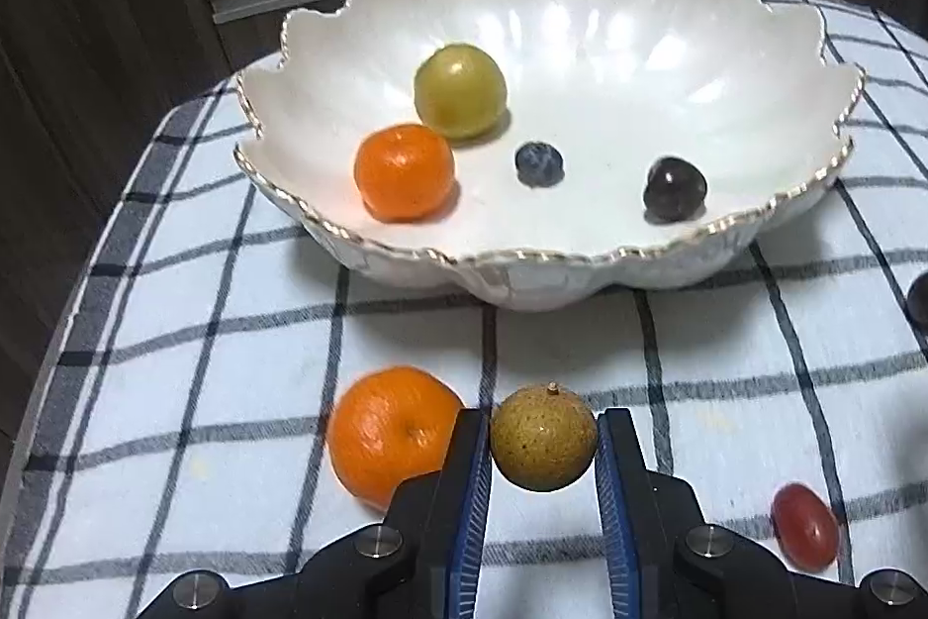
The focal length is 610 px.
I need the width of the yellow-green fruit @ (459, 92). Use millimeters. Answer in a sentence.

Measured across, the yellow-green fruit @ (459, 92) comes to 46 millimeters.

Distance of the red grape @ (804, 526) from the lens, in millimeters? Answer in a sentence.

The red grape @ (804, 526) lies at roughly 161 millimeters from the camera.

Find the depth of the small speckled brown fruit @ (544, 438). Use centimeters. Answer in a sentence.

The small speckled brown fruit @ (544, 438) has a depth from the camera of 10.8 centimeters.

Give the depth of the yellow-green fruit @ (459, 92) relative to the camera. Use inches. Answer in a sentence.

The yellow-green fruit @ (459, 92) appears at a camera distance of 11.0 inches.

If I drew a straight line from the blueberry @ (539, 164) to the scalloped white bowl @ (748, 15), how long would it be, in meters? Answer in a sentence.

The Euclidean distance from the blueberry @ (539, 164) to the scalloped white bowl @ (748, 15) measures 0.153 meters.

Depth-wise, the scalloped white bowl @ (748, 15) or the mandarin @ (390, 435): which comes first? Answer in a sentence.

Of the two, the scalloped white bowl @ (748, 15) and the mandarin @ (390, 435), the one nearest the camera is the mandarin.

